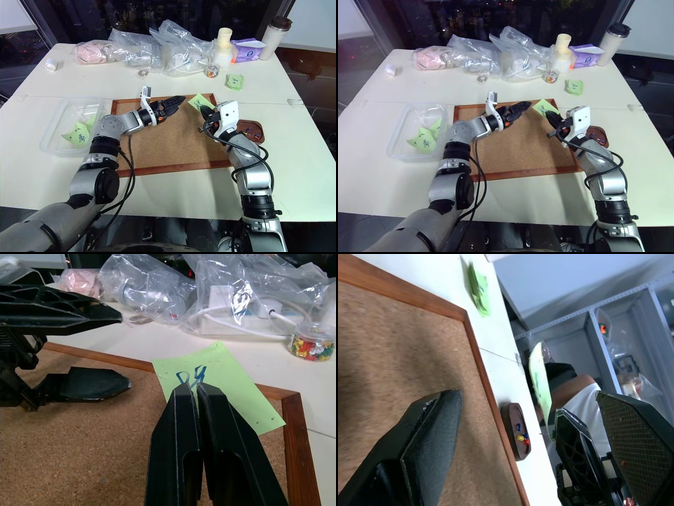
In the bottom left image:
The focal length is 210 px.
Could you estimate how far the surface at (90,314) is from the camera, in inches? 4.6 in
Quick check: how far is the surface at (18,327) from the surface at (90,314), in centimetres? 3.9 cm
